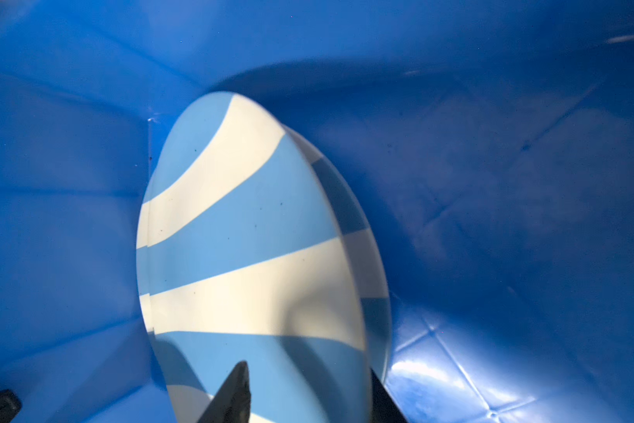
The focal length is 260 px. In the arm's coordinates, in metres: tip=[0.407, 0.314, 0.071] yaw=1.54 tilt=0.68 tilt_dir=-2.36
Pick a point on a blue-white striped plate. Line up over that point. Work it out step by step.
Blue-white striped plate: pixel (247, 287)
Where the gripper would land: (307, 369)
Gap right in the picture ≈ -0.039 m
Gap up in the picture ≈ 0.024 m
Picture right, in the arm's axes = (cos(yaw), sin(yaw)) = (cos(1.54), sin(1.54)) = (0.031, 1.000)
Picture up, in the arm's axes = (-sin(yaw), cos(yaw)) = (-1.000, 0.031)
Move = gap right × picture right + gap up × picture up = -0.039 × (0.031, 1.000) + 0.024 × (-1.000, 0.031) = (-0.025, -0.038) m
Target = tip + move = (0.407, 0.314) + (-0.025, -0.038) = (0.382, 0.276) m
Length of the move = √((-0.025)² + (-0.038)²) = 0.045 m
Lined up before moving (within 0.02 m)? 0.045 ≥ 0.02, so no
